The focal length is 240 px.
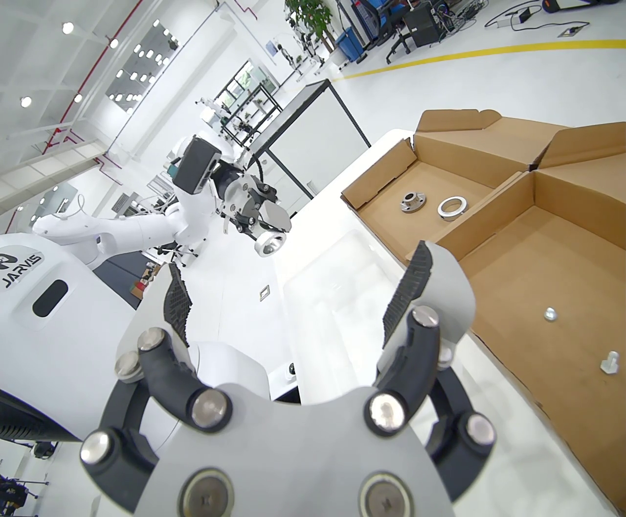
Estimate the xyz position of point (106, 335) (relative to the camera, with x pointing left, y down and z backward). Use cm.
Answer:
(30.2, 13.3, -36.5)

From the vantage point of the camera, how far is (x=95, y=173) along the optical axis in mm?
5158

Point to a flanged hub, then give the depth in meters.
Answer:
[413,200], 0.502 meters

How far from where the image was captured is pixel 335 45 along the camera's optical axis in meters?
4.221

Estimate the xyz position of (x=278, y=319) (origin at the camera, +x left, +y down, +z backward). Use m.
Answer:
(0.161, 0.498, -1.710)

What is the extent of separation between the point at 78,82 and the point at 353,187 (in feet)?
21.218

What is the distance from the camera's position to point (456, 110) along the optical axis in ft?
1.844

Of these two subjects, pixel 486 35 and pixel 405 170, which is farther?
pixel 486 35

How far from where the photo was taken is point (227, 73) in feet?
16.137

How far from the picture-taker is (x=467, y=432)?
6.0 cm

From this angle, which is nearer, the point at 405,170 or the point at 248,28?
the point at 405,170

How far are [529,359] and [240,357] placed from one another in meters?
0.510

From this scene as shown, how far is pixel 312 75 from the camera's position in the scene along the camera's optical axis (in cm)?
486.1

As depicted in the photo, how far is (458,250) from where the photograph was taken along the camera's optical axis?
0.361 metres

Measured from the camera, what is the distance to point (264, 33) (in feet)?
15.171

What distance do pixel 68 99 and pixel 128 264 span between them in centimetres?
364.5

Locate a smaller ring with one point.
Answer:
[453, 205]

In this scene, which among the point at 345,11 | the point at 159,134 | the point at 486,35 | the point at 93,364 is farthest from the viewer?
the point at 159,134

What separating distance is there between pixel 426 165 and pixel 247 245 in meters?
2.686
